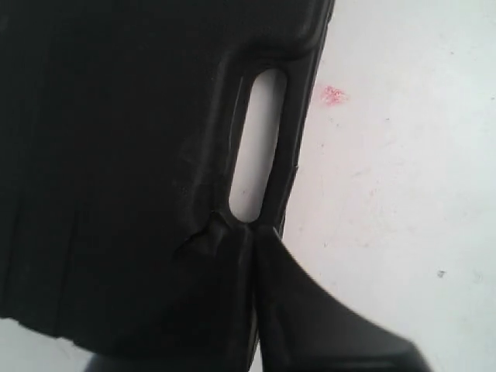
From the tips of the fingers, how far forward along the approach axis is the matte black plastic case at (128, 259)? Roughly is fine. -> Looks like 0.09 m.
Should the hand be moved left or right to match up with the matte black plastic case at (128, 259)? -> That's left.
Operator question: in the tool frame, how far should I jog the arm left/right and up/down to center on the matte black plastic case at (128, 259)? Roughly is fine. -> You'd move 0.07 m left and 0.05 m down.
